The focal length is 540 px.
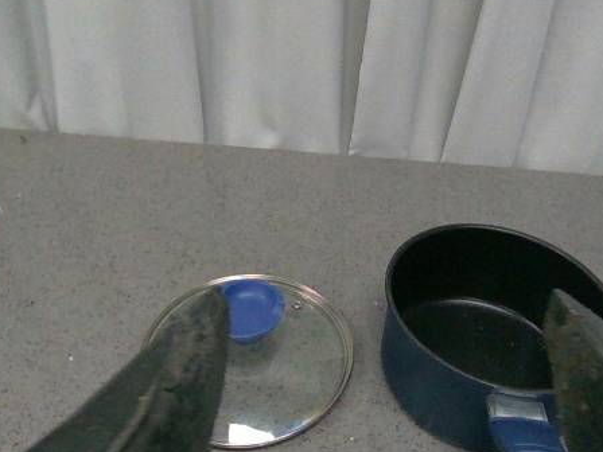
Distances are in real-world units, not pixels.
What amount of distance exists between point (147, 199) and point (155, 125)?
0.490ft

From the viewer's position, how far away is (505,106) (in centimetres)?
65.4

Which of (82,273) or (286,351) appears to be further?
(82,273)

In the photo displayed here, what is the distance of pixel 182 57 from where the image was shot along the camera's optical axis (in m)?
0.668

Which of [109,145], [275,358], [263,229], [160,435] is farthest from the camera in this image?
[109,145]

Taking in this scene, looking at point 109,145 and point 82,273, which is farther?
point 109,145

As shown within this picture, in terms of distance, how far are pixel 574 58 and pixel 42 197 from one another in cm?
64.7

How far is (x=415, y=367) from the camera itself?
0.359 metres

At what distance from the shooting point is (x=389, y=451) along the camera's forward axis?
37.9 cm

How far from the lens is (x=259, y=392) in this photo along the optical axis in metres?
0.415

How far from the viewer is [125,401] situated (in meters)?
0.071

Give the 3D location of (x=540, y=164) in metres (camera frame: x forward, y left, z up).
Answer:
(0.711, -0.325, 0.083)

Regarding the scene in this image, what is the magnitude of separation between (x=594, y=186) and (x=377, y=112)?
305 mm

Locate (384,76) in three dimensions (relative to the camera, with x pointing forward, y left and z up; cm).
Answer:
(64.3, -10.1, 18.2)

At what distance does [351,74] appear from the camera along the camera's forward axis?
2.197 feet

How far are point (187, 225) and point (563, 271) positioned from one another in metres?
0.374

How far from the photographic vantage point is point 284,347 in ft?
1.479

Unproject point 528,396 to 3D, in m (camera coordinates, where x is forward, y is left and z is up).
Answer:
(0.314, -0.135, -0.101)

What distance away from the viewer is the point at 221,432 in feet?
1.262

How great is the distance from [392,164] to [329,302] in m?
0.279

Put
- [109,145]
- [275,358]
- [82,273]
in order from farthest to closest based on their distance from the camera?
1. [109,145]
2. [82,273]
3. [275,358]

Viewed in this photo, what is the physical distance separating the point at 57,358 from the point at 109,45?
1.329ft

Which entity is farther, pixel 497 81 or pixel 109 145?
pixel 109 145
